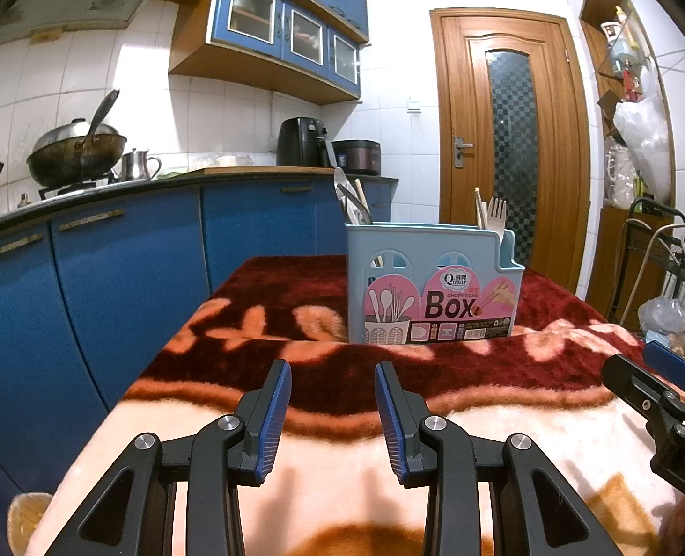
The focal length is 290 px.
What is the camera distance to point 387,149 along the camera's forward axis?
5.206ft

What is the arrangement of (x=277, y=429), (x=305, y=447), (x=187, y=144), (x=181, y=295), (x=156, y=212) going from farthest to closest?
(x=187, y=144), (x=181, y=295), (x=156, y=212), (x=305, y=447), (x=277, y=429)

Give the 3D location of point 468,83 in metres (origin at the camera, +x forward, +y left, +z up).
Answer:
(1.221, -0.701, 1.089)

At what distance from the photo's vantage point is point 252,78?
3.611 feet

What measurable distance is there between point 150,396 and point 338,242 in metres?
1.081

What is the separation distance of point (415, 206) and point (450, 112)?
1.986 feet

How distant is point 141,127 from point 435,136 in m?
1.440

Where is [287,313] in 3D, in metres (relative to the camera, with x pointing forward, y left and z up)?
(0.332, 0.064, -0.041)

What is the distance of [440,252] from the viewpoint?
249 millimetres

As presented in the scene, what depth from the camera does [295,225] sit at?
0.968m

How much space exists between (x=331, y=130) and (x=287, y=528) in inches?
76.99

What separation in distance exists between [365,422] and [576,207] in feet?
5.266

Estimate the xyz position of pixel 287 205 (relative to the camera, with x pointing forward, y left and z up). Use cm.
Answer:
(91.1, 17.8, 23.9)

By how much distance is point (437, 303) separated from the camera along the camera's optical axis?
25.8cm

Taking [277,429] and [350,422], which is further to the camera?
[350,422]

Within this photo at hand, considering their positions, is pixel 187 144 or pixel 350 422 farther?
pixel 187 144

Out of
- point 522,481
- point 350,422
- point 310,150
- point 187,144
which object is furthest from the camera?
point 310,150

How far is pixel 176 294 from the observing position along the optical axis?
2.014ft

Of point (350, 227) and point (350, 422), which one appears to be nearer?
point (350, 422)

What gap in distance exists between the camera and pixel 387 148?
158.8 centimetres

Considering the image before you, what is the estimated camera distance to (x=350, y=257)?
26.1cm

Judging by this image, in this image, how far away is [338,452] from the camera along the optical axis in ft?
0.486

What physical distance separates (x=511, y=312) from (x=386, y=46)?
1835 millimetres
